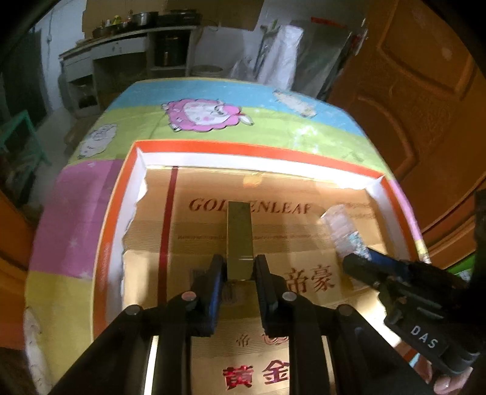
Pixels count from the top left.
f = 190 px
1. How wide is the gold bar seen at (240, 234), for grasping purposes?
I'd estimate 1.7 cm.
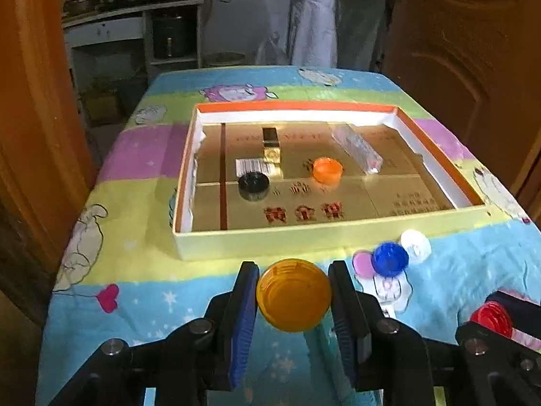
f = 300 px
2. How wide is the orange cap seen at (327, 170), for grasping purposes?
I'd estimate 3.2 cm.
